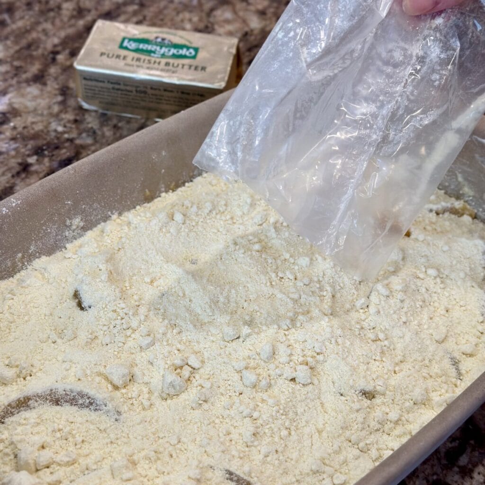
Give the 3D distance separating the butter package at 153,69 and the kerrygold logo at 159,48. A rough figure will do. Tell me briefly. Estimated: 2 cm.
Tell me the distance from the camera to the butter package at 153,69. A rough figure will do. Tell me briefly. I'd say 61 cm.
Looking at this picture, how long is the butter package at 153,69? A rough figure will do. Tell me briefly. About 12 cm, I think.
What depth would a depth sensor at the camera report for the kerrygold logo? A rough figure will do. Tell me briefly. It's 63 cm away.
